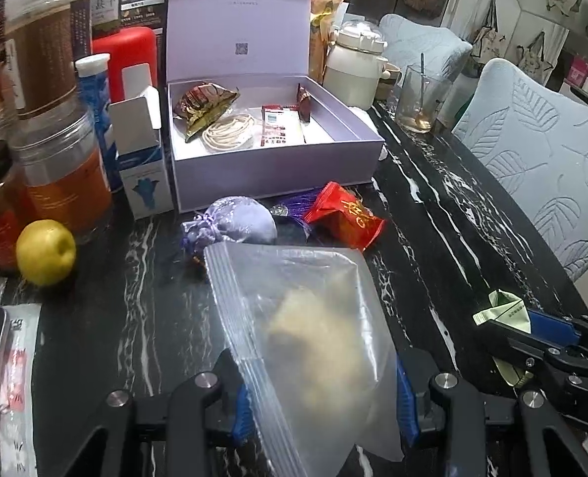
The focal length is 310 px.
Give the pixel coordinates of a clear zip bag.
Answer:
(314,330)

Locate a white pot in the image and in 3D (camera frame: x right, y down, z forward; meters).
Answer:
(356,63), at (0.093, -0.279, 0.416)

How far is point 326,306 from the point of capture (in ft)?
0.370

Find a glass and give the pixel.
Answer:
(418, 100)

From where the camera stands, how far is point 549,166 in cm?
38.8

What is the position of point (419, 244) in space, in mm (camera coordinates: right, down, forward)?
(127, 6, 291)

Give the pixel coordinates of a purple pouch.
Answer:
(235, 226)

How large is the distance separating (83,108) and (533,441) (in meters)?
0.321

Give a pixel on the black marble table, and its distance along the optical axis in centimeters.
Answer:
[423,216], 32.4 centimeters

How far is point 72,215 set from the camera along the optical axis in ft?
0.688

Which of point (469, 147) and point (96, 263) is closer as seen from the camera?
point (96, 263)

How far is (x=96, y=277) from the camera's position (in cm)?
21.5

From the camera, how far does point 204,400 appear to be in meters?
0.072

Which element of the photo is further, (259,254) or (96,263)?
(96,263)

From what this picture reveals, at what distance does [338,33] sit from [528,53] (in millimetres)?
2390

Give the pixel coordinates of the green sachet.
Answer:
(503, 305)

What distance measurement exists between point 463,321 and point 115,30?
18.40 inches

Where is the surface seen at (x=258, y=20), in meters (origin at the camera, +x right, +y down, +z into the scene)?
(-0.061, -0.327, 0.370)

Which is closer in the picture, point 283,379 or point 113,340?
point 283,379

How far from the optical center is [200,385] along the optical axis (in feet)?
0.253

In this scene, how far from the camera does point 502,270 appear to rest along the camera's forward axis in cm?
28.0

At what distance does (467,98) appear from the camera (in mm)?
1790

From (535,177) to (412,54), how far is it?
1.761 ft
